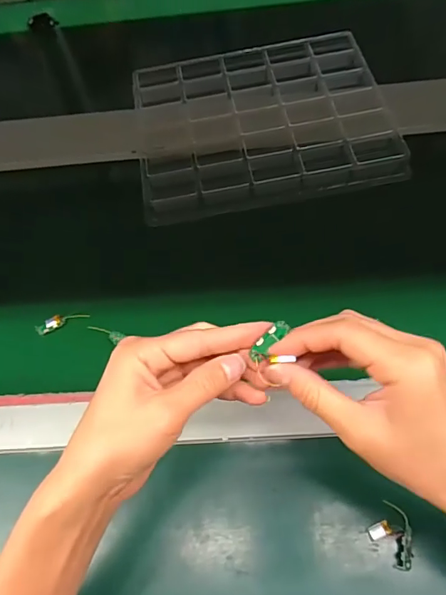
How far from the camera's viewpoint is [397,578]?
327mm

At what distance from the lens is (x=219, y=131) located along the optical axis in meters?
0.521

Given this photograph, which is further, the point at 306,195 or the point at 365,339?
the point at 306,195

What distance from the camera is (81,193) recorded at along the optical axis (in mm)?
708

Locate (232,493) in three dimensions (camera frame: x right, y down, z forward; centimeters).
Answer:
(0.8, 16.2, 37.3)

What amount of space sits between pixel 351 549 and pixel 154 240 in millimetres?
545

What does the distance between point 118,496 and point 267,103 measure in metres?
0.472

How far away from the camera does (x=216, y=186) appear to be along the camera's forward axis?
0.503 meters

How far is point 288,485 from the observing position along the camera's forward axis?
0.363m

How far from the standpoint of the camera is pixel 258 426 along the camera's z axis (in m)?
0.406

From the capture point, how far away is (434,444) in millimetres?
226

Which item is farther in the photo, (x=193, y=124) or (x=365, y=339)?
(x=193, y=124)

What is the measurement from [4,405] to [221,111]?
40.0 centimetres

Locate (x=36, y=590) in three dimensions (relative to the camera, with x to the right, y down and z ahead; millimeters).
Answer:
(-99, 156, 240)

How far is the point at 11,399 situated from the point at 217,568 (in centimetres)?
23.3

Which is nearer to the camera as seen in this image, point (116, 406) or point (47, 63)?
point (116, 406)

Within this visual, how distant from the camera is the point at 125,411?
23.9cm

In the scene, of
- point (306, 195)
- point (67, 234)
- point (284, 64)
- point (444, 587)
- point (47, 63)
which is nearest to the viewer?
point (444, 587)

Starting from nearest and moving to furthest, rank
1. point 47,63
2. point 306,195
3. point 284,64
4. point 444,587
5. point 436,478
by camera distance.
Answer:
1. point 436,478
2. point 444,587
3. point 306,195
4. point 284,64
5. point 47,63

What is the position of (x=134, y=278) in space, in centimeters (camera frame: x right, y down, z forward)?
(-14.8, -3.2, 75.4)

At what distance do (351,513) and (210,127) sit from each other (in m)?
0.422

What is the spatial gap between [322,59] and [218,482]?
517 millimetres

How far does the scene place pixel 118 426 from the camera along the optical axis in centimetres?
23.6
